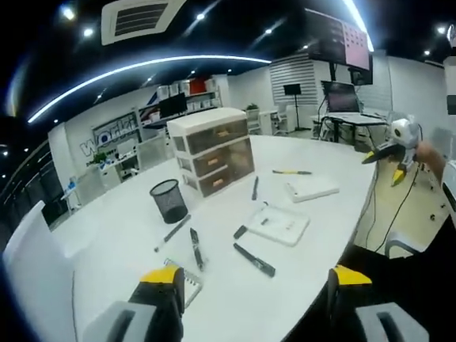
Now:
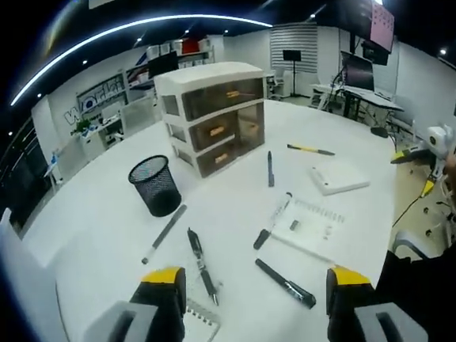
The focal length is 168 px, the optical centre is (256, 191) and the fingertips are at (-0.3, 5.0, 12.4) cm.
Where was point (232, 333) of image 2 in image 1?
[212, 292]
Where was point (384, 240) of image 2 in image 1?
[347, 232]
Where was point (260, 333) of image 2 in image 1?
[230, 292]
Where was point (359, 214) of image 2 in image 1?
[324, 214]
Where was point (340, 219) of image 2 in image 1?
[304, 217]
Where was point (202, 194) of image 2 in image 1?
[203, 208]
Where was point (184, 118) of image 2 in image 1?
[189, 153]
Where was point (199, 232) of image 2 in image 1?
[197, 230]
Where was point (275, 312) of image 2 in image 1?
[245, 278]
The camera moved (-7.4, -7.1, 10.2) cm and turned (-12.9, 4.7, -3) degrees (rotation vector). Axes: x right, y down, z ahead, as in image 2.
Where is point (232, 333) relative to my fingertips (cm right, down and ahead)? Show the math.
Same point in image 1: (212, 292)
Lens distortion: too large to triangulate
Depth: about 15.3 cm
Right of the camera: about -3.1 cm
Down from the camera: about 18.0 cm
Offset = (right, down, depth) - fingertips = (-3.1, 18.0, 15.3) - (-0.3, 5.0, 12.4) = (-2.8, 13.0, 2.9) cm
Is that point where the fingertips would close? no
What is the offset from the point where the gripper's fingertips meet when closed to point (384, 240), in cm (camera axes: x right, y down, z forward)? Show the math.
Same point in image 1: (347, 232)
Lens distortion: too large to triangulate
Depth: about 23.3 cm
Right of the camera: about 23.6 cm
Down from the camera: about 9.0 cm
Offset = (right, down, depth) - fingertips = (23.6, 9.0, 23.3) - (-0.3, 5.0, 12.4) = (23.9, 4.0, 10.9) cm
Is that point where the fingertips would close? no
